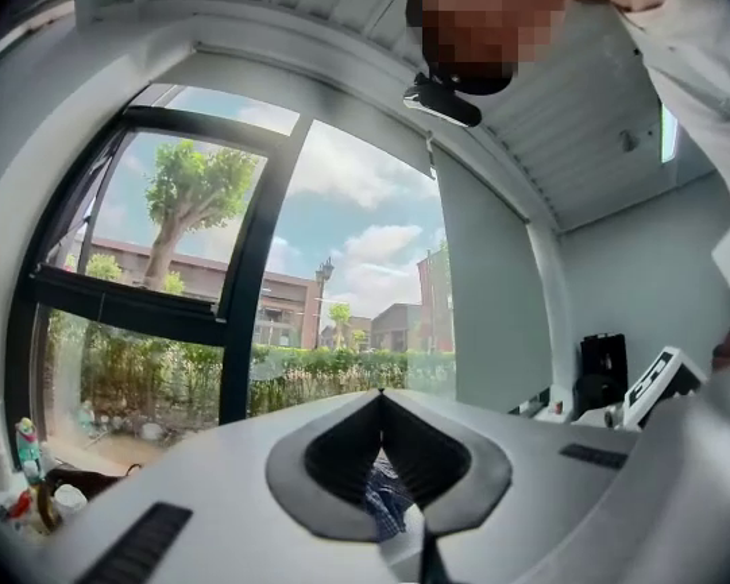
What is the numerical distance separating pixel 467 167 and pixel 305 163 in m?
1.40

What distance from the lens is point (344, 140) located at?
35.29 inches

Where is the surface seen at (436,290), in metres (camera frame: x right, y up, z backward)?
(0.352, 0.006, -0.966)

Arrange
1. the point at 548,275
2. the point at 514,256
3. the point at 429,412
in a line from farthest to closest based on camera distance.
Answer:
the point at 548,275 → the point at 514,256 → the point at 429,412

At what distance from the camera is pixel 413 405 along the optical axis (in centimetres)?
8.0

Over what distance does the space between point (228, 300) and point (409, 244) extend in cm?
77.6

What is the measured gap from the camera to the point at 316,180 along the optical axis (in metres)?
0.79

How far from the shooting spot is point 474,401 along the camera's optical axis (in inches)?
33.19

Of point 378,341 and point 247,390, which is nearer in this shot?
point 247,390

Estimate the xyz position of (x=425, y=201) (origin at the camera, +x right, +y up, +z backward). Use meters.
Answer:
(0.340, 0.513, -1.061)

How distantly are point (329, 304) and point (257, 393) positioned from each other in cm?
39.1

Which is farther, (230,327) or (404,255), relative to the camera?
(404,255)

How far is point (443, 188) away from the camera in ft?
3.78

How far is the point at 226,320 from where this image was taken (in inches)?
20.41

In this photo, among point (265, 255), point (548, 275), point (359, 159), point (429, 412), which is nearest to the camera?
point (429, 412)

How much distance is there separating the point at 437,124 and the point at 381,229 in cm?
106.5

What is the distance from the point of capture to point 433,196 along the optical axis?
43.60 inches

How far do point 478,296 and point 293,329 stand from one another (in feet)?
3.14

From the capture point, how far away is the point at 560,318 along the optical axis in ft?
5.04

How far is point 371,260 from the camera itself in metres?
0.84

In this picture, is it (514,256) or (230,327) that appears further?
(514,256)

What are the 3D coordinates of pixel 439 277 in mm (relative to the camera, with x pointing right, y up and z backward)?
(376, 75, -990)

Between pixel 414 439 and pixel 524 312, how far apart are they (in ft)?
5.71
